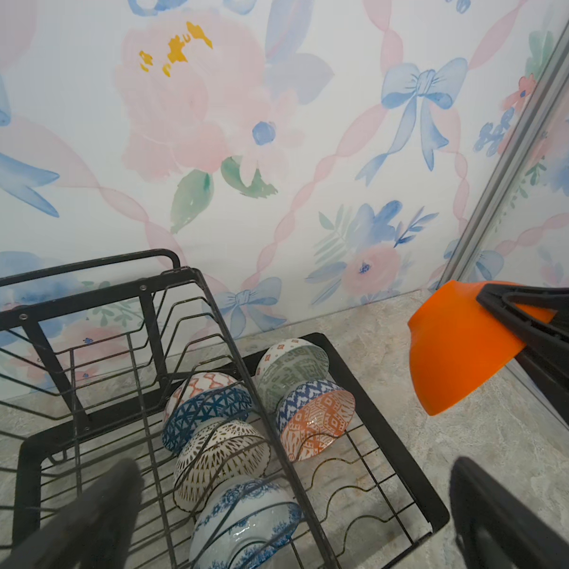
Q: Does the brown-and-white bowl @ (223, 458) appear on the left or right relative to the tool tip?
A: left
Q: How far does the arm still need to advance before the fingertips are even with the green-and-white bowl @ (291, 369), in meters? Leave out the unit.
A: 0.283
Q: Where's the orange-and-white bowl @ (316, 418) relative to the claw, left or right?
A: right
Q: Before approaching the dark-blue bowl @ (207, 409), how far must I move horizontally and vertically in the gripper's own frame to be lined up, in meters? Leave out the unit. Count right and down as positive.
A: [-0.101, 0.195]
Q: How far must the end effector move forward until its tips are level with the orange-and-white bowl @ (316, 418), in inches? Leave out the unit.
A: 10.9
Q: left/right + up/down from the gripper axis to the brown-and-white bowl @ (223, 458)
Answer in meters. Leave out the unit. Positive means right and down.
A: [-0.076, 0.218]
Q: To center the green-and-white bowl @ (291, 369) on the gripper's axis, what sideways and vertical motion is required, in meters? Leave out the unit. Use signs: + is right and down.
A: [-0.001, 0.194]
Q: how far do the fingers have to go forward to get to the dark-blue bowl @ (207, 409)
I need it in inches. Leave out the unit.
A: 8.6
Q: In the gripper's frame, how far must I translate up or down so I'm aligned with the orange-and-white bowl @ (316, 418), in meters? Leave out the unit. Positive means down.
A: 0.276
